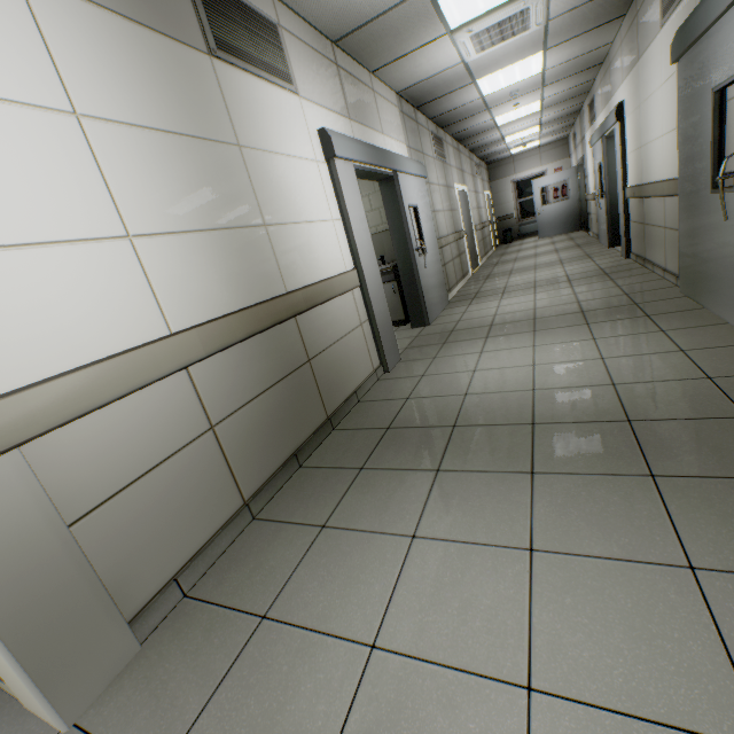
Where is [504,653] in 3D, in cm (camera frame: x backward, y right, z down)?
(-115, 43, 90)

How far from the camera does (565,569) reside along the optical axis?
1.36 m

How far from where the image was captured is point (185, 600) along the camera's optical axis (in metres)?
1.70

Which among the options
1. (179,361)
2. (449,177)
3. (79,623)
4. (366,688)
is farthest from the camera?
(449,177)

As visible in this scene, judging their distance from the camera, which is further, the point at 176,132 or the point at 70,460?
the point at 176,132

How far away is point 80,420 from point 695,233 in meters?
4.75

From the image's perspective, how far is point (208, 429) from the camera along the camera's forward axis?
1.95m

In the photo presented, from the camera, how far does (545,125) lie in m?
10.7

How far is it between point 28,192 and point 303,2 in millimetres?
2975

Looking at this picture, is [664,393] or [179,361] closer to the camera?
[179,361]

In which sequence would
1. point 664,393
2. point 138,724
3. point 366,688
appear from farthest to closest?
point 664,393, point 138,724, point 366,688

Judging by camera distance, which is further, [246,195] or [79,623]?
[246,195]

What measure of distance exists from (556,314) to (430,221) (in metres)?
2.78

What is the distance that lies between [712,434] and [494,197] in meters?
16.4

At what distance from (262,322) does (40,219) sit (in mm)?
1130

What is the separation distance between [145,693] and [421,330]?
4619mm

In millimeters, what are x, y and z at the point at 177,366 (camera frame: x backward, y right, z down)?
(-1771, -916, -3)

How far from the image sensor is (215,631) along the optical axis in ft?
4.92

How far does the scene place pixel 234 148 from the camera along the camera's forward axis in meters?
2.34

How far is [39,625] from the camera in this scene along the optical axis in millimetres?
1240

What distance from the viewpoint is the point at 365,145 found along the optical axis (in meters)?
3.94

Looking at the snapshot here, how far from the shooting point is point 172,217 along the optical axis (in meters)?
1.89

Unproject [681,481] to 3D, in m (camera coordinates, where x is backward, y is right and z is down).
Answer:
(-1.60, 1.37, 0.50)
